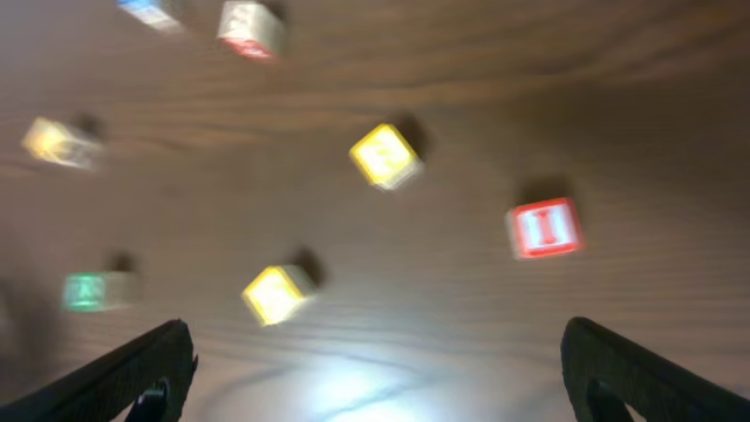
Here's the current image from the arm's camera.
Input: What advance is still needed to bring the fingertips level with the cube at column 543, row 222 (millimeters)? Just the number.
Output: 120
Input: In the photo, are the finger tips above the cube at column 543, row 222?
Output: no
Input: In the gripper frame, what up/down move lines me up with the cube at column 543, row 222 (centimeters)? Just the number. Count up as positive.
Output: -2.4
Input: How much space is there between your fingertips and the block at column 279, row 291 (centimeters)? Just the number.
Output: 17.6
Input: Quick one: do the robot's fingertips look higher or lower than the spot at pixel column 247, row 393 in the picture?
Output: higher
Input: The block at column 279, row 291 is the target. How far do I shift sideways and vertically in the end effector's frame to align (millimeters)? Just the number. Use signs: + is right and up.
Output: -63, -87
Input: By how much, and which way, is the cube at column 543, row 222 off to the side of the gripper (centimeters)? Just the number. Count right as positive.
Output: +9.6
